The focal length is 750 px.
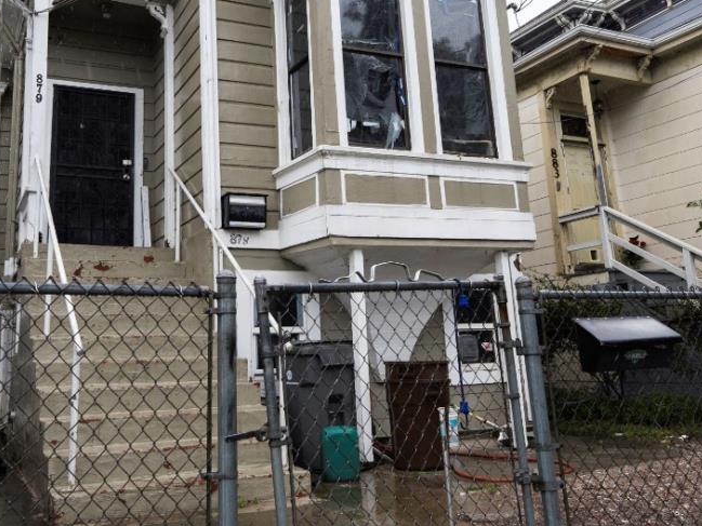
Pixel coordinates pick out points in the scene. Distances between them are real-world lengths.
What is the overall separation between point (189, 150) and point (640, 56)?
8.60m

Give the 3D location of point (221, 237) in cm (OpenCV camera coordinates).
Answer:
(-124, -26, 702)

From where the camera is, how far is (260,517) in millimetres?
5299

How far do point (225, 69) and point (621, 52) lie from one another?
7.91 m

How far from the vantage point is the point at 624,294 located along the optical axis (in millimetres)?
3687

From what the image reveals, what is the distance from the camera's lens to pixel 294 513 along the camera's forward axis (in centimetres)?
248

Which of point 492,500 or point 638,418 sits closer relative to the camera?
point 492,500

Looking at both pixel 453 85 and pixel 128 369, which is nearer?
pixel 128 369

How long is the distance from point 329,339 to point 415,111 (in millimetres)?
2396

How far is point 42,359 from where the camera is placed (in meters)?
6.05

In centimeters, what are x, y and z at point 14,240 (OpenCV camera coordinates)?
(-419, -29, 908)

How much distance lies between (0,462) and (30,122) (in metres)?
3.54

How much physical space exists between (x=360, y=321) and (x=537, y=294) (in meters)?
4.05

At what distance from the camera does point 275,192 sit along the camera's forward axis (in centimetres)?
746

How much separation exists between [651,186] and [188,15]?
28.6ft

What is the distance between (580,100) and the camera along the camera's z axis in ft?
43.5

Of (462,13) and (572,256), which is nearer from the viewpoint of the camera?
(462,13)

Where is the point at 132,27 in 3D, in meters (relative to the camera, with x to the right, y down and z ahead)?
(-2.81, -3.03, 9.20)

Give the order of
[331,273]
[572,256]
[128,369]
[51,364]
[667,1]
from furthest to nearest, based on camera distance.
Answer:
1. [667,1]
2. [572,256]
3. [331,273]
4. [128,369]
5. [51,364]

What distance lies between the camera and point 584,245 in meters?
12.0

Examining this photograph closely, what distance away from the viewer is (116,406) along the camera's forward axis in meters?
5.50

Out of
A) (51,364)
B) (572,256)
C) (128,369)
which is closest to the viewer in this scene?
(51,364)

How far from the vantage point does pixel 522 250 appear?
7.88 m
